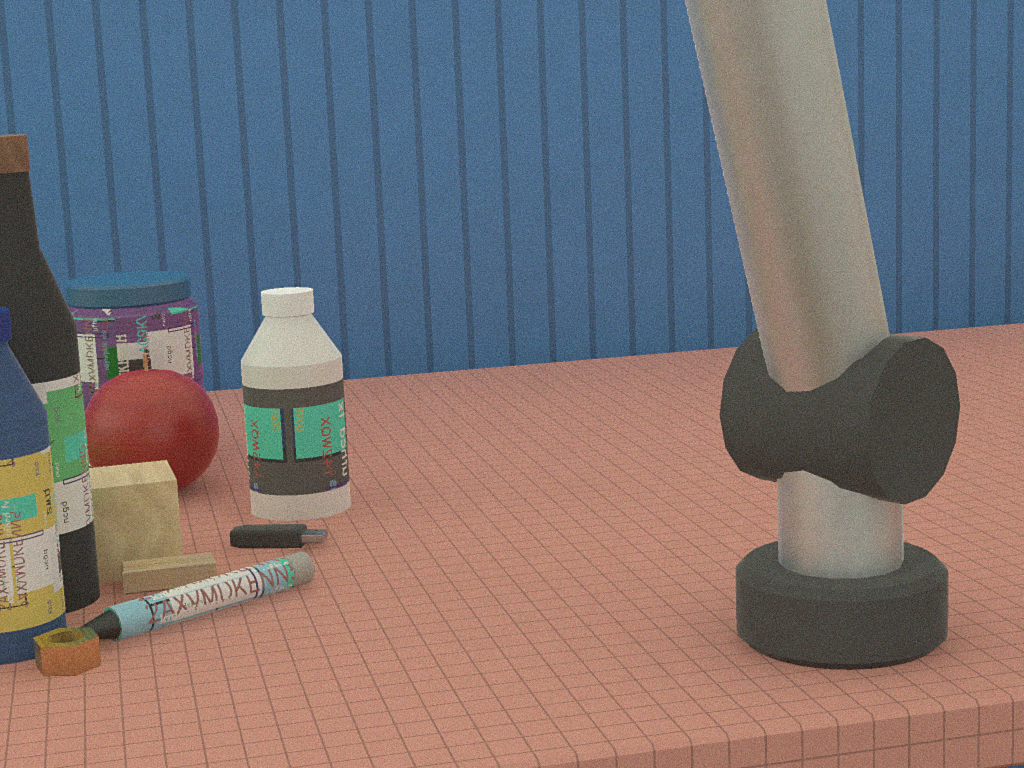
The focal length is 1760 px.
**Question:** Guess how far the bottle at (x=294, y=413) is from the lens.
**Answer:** 1003 millimeters

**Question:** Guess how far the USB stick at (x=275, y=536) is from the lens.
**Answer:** 955 millimeters

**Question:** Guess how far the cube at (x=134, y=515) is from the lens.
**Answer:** 907 millimeters

